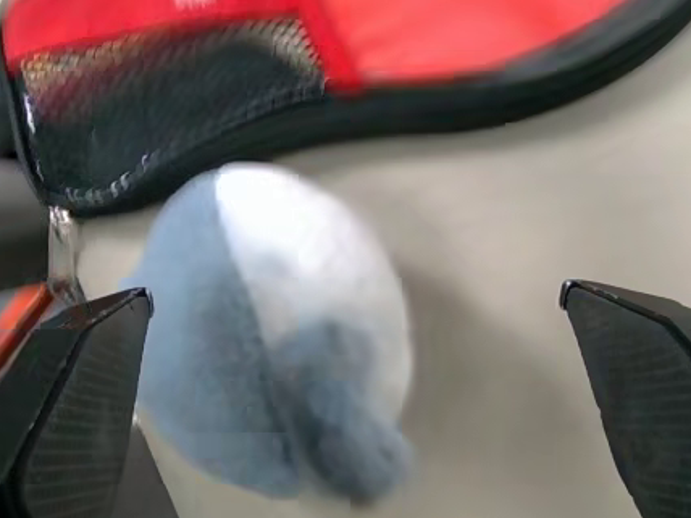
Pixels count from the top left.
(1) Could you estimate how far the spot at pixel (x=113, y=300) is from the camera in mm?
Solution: 93 mm
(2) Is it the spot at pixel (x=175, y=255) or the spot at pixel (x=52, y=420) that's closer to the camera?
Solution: the spot at pixel (x=52, y=420)
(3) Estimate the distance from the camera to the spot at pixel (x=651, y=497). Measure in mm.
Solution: 86 mm
